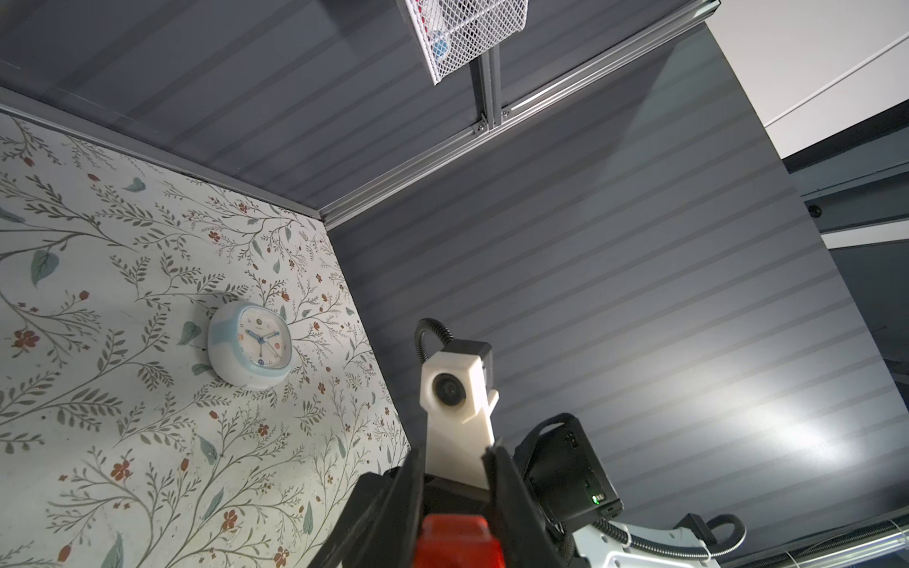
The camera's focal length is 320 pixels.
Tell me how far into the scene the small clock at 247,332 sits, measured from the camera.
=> Roughly 38.6cm.
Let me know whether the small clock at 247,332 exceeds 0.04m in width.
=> yep
